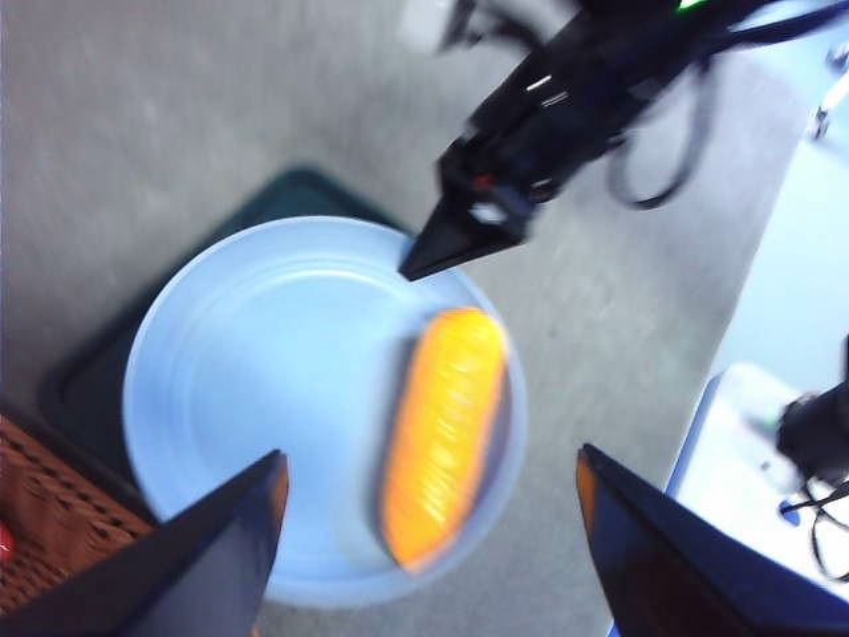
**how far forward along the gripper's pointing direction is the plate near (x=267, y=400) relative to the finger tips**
21 cm from the fingertips.

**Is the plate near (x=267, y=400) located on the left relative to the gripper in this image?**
yes

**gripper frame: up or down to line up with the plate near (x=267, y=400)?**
The gripper should go down.

